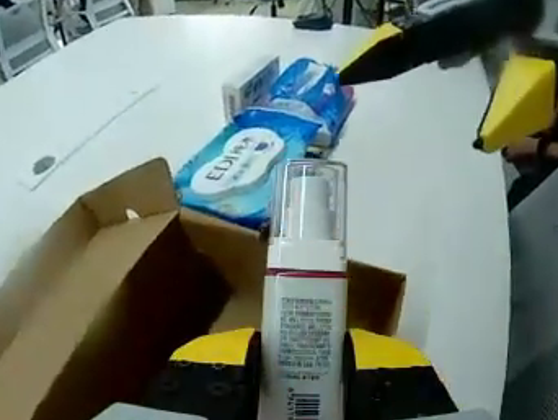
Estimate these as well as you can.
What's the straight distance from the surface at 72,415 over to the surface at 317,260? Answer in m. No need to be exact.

0.18 m

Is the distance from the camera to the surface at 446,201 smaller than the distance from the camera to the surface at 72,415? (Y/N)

N

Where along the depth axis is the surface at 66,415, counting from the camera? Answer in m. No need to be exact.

0.15 m

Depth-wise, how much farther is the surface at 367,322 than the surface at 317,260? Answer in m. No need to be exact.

0.12 m

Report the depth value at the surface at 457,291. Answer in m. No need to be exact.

0.27 m

